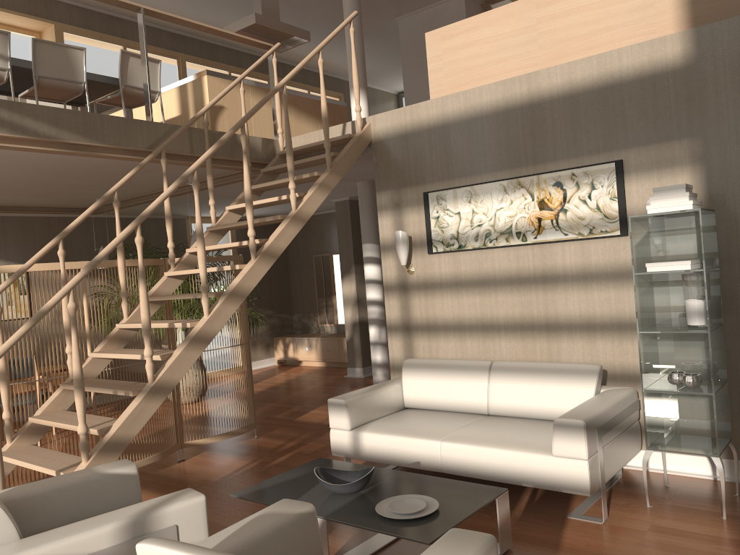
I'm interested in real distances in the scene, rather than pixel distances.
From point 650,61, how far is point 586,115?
0.49 meters

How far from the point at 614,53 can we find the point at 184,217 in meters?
6.67

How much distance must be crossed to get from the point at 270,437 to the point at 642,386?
335 centimetres

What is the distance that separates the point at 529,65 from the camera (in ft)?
15.3

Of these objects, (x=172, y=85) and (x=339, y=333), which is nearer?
(x=172, y=85)

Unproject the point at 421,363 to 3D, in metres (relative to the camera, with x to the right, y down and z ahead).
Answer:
(0.38, 0.62, 4.66)

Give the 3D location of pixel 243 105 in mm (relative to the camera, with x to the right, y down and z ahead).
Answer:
(-1094, -1481, 5529)

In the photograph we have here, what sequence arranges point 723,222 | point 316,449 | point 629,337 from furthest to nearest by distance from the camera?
1. point 316,449
2. point 629,337
3. point 723,222

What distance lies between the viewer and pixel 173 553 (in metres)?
1.66

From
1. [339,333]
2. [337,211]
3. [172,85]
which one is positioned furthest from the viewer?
[339,333]

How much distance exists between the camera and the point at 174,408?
5159mm

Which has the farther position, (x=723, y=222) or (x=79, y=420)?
(x=723, y=222)

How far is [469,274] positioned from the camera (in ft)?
15.9

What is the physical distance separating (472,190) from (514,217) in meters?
0.41

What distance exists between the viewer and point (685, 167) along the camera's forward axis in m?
3.88

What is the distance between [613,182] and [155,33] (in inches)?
287

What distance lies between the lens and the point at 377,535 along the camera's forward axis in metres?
3.40

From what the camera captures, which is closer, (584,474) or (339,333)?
(584,474)

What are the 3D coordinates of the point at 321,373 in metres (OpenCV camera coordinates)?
(-0.68, 1.37, 9.10)

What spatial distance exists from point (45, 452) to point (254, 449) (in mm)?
1898

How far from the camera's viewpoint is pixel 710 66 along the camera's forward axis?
377 cm

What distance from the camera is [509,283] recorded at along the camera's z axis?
465cm

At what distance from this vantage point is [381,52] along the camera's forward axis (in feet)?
35.9
